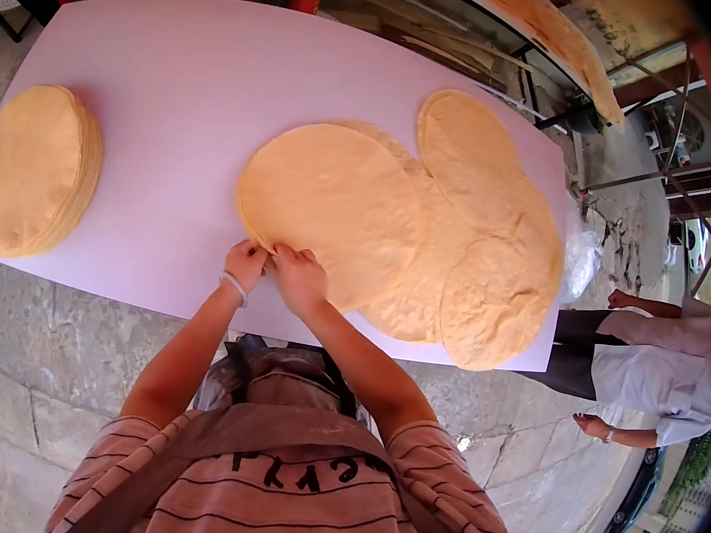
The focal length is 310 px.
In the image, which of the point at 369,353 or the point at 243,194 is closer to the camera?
the point at 369,353

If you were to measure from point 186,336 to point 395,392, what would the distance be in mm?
283

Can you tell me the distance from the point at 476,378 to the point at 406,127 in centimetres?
146.2

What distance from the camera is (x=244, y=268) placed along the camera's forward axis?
1.482 feet

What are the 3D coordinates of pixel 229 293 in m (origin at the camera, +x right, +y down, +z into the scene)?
(-0.183, 0.039, 0.429)

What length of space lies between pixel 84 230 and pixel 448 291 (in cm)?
78.0

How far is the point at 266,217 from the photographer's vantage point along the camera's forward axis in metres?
0.544

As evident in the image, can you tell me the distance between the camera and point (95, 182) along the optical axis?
0.426m

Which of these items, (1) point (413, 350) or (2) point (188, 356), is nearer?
(2) point (188, 356)

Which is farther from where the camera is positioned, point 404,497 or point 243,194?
point 243,194

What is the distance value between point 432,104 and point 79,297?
1.526 metres

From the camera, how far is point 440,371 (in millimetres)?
1626

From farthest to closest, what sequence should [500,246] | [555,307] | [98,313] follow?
[98,313] > [555,307] > [500,246]

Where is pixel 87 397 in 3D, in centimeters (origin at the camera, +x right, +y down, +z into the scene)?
(-117.5, 60.7, 91.7)

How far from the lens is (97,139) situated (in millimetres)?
410

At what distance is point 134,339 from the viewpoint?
3.339 feet

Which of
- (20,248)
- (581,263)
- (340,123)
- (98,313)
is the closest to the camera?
(20,248)

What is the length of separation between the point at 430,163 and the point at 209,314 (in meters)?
0.572

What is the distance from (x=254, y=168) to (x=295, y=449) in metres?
0.474

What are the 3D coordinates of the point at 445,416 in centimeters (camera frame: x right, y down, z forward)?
(58.3, 88.7, 167.2)

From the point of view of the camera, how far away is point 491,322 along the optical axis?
75.6cm

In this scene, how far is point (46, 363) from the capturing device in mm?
848

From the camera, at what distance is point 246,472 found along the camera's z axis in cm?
19.2
